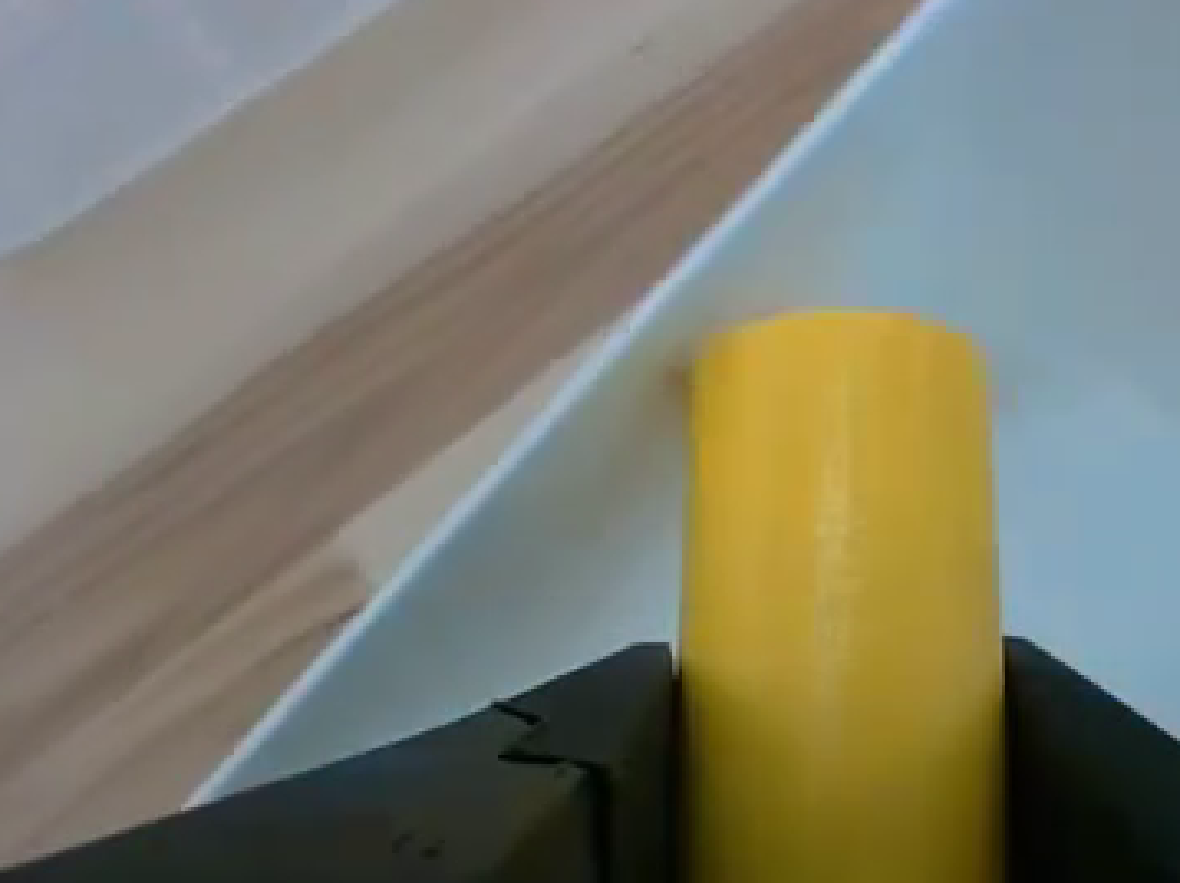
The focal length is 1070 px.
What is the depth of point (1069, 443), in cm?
17.3
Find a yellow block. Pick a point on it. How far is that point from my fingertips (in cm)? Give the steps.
Where the fingertips would meet: pixel (818, 700), depth ~ 11.0 cm
Yellow block: pixel (845, 670), depth ~ 8.8 cm
Ahead = object depth - fingertip depth = 8.8 - 11.0 = -2.2 cm
Right of the fingertips ~ 0.0 cm
Down from the fingertips ~ -0.6 cm
Straight-line distance = sqrt(ahead**2 + right**2 + down**2) = sqrt((-2.2)**2 + 0.0**2 + (-0.6)**2) = 2.3 cm
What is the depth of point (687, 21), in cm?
20.0
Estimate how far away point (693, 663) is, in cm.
9.7
